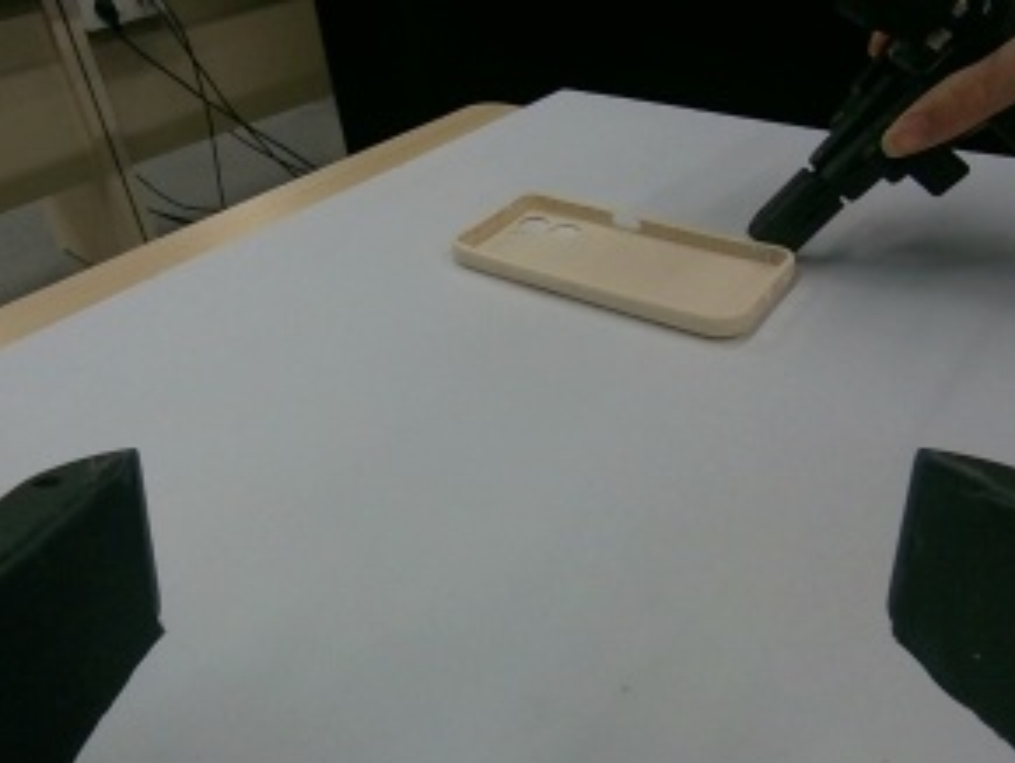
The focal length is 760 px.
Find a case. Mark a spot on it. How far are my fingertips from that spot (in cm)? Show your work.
Where the fingertips would meet: at (525, 471), depth ≈ 11.4 cm
Case: at (621, 264), depth ≈ 40.9 cm
Ahead = object depth - fingertip depth = 40.9 - 11.4 = 29.5 cm
Right of the fingertips ≈ 7.7 cm
Down from the fingertips ≈ -9.2 cm
Total distance = sqrt(ahead^2 + right^2 + down^2) = sqrt(29.5^2 + 7.7^2 + (-9.2)^2) = 31.8 cm
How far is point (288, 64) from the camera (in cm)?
180.1
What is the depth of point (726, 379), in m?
0.325
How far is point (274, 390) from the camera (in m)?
0.345
